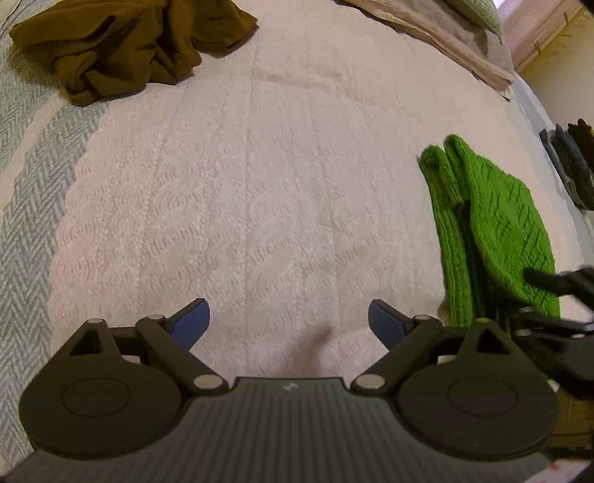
[INFO] nearer the camera, the spot at (x=159, y=45) or the spot at (x=164, y=262): the spot at (x=164, y=262)
[INFO] the spot at (x=230, y=226) ↔ the spot at (x=489, y=50) distance: 33.6 in
[INFO] distance between the spot at (x=164, y=262) and the spot at (x=238, y=323): 2.6 in
[INFO] the spot at (x=431, y=433) ↔ the spot at (x=159, y=45) distance: 13.5 in
[INFO] the spot at (x=489, y=50) z-depth: 19.7 in
[INFO] the spot at (x=230, y=226) camera distance: 7.8 in
[INFO] distant one of the spot at (x=238, y=323), the spot at (x=431, y=433): the spot at (x=238, y=323)
